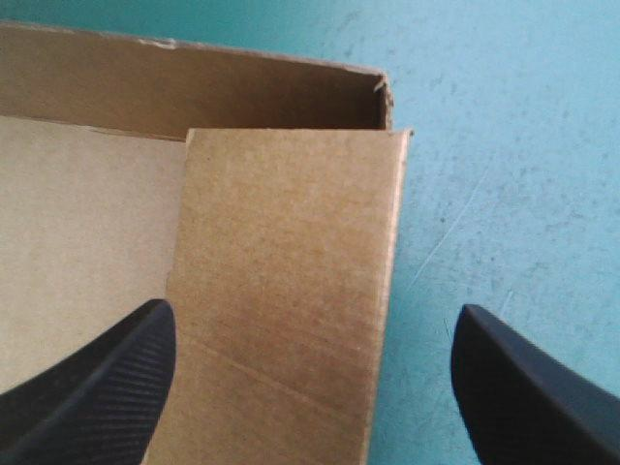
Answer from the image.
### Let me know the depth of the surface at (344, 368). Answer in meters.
0.134

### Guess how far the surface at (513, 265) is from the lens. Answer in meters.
0.244

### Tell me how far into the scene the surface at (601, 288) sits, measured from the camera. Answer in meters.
0.239

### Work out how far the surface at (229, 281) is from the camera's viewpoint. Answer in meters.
0.170

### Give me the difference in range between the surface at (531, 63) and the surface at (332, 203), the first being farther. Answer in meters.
0.112

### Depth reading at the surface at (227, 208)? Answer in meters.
0.175

